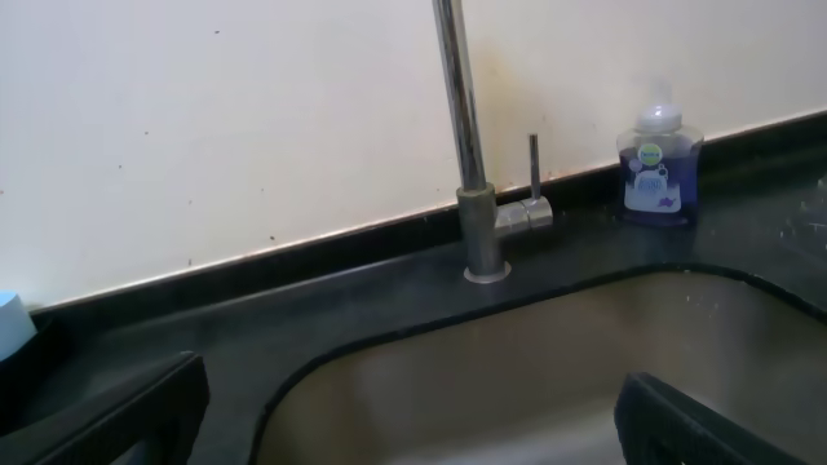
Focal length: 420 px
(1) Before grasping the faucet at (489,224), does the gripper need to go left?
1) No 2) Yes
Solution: 1
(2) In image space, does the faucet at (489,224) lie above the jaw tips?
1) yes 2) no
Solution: 1
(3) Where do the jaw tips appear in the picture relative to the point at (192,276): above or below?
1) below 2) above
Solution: 1
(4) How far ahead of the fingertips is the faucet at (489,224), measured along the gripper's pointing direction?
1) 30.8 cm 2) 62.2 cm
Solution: 1
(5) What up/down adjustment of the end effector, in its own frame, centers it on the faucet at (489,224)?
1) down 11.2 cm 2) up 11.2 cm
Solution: 1
